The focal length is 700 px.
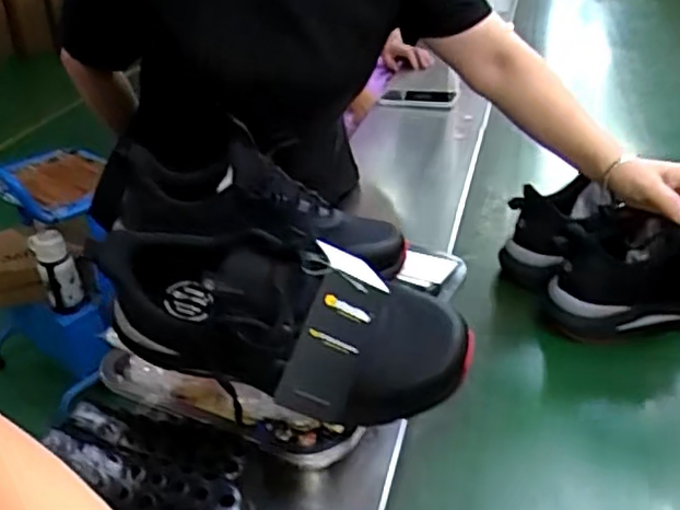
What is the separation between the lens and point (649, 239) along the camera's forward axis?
0.759 m

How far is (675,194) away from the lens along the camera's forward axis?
2.167 feet

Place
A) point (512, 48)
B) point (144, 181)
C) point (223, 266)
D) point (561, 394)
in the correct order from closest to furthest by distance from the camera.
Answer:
point (223, 266) → point (144, 181) → point (561, 394) → point (512, 48)

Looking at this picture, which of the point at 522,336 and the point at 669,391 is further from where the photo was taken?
the point at 522,336

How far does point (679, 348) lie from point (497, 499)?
297mm

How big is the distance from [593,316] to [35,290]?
4.221ft

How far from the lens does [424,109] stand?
4.623ft

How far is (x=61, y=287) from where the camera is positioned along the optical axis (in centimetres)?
156.3

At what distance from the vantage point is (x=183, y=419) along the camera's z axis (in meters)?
0.580

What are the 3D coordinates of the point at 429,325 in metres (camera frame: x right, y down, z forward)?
(0.068, 0.054, 0.535)

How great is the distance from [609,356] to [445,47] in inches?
16.02

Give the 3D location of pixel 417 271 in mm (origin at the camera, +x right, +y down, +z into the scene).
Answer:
(82, 18, 739)

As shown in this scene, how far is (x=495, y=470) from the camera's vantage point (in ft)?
2.088

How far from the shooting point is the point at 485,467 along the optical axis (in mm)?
635

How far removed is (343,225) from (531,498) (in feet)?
1.002

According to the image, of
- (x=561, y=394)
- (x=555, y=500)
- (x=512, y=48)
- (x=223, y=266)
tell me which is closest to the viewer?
(x=223, y=266)

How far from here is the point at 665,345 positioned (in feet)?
2.501

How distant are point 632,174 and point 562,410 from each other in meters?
0.251

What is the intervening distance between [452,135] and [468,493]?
2.721 feet

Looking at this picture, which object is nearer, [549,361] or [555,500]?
[555,500]

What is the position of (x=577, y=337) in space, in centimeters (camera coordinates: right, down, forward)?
(26.8, 9.3, 78.6)

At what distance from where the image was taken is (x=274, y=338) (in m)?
0.498

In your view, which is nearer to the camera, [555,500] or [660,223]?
[555,500]
